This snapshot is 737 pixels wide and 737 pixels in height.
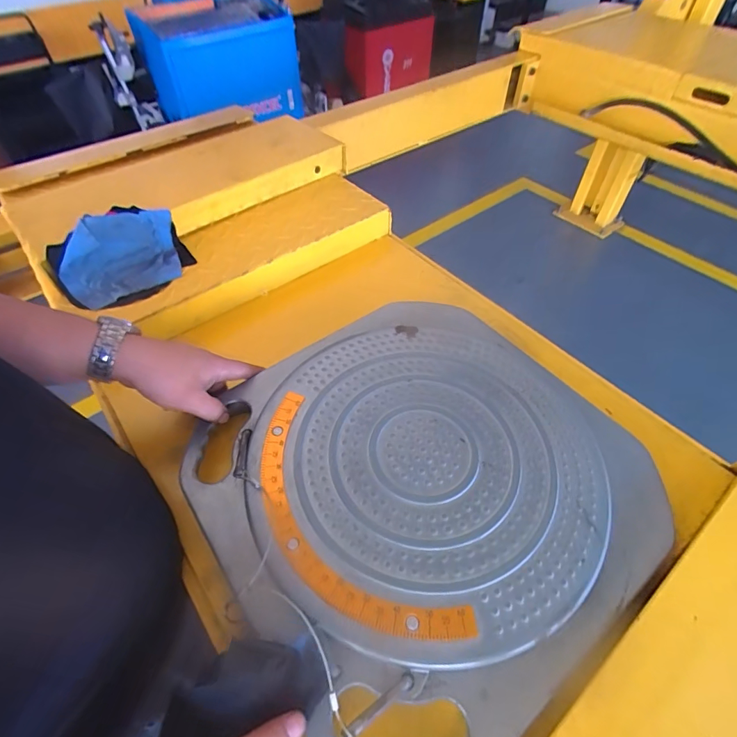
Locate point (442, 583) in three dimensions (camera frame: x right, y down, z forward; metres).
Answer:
(0.058, 0.169, 0.325)

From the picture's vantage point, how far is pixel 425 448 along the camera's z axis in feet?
1.31

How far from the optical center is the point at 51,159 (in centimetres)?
74.0

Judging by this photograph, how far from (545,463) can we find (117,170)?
85.0 centimetres

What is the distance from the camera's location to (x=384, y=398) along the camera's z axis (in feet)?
1.44

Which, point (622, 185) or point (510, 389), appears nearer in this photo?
point (510, 389)

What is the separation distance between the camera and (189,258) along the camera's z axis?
0.59m

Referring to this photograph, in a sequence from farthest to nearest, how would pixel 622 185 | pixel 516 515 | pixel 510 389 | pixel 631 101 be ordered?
1. pixel 622 185
2. pixel 631 101
3. pixel 510 389
4. pixel 516 515

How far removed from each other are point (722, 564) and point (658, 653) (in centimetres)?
9.8

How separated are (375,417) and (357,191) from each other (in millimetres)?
456

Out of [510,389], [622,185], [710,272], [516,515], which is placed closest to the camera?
[516,515]

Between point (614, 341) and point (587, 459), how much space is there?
1.91 metres

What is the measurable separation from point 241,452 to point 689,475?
466mm

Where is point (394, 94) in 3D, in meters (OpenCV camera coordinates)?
(0.069, -0.719, 1.089)

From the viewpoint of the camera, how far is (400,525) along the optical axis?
354 millimetres

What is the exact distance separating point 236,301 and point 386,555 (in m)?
0.41

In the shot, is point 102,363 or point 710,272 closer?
point 102,363

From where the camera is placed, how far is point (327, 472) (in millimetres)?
385

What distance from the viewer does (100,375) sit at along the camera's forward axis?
389 millimetres

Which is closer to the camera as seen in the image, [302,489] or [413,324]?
[302,489]

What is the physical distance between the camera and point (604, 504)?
363 millimetres

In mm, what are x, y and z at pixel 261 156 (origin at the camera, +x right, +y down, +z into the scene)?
(-175, -346, 677)

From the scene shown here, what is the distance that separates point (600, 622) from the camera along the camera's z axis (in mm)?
328
